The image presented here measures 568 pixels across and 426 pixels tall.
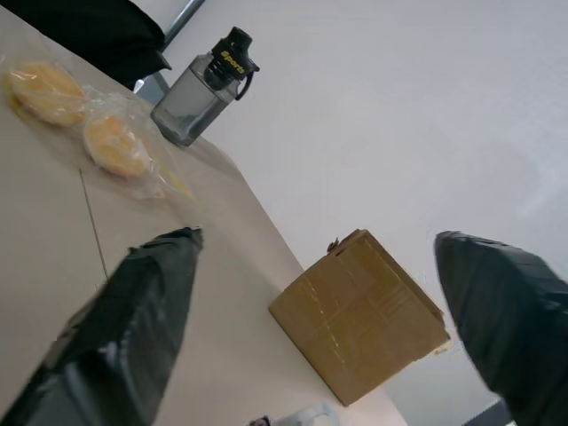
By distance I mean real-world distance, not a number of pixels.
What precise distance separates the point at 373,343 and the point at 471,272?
31.5 cm

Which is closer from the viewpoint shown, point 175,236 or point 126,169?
point 175,236

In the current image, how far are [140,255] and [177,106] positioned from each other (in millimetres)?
514

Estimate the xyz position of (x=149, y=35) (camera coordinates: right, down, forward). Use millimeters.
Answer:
(-307, -417, 815)

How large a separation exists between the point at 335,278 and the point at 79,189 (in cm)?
26.4

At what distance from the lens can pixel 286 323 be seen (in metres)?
0.398

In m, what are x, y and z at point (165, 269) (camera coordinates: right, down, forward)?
(-0.023, 0.012, 0.070)

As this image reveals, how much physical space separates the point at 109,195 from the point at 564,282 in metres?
0.329

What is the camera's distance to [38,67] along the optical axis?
0.299 meters

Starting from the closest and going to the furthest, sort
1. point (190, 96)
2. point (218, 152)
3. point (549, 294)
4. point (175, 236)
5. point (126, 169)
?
point (549, 294) < point (175, 236) < point (126, 169) < point (190, 96) < point (218, 152)

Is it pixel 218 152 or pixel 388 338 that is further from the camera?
pixel 218 152

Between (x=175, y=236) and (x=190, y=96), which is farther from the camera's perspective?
(x=190, y=96)

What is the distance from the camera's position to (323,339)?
0.383 metres

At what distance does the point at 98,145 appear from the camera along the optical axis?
30.5 centimetres

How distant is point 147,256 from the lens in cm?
7.3

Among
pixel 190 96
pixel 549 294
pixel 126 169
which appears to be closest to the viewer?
pixel 549 294

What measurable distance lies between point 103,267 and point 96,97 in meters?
0.208

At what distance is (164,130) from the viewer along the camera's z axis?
0.549 meters

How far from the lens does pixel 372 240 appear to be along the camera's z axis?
1.222ft

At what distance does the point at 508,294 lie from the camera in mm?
68

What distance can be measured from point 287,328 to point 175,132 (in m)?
0.345

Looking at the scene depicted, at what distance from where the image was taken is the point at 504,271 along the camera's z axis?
0.070 meters

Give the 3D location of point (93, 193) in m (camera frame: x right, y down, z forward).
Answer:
(-0.162, -0.016, 0.301)
